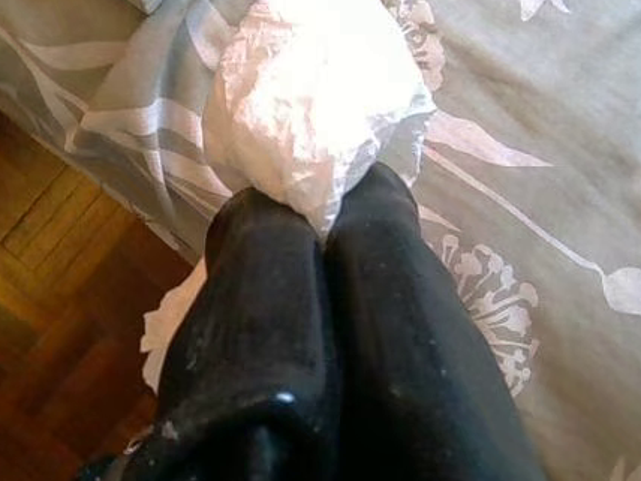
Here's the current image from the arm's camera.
Q1. What's the range from the camera to the spot at pixel (478,141)?
A1. Approx. 27.9 centimetres.

Q2. For this image, determine the depth of the spot at pixel (409,240).
A2. Approx. 6.7 centimetres.

Q3. Report the depth value at the spot at pixel (521,318).
A3. Approx. 29.1 centimetres.

Q4. How far is the spot at pixel (174,80) from me, looking through this camera?
A4. Approx. 27.2 centimetres.

Q5. Less than 10 centimetres from the camera: is that where the spot at pixel (560,45) is?
A5. No.

Q6. Camera distance of the spot at pixel (547,334)?
A6. Approx. 29.3 centimetres.

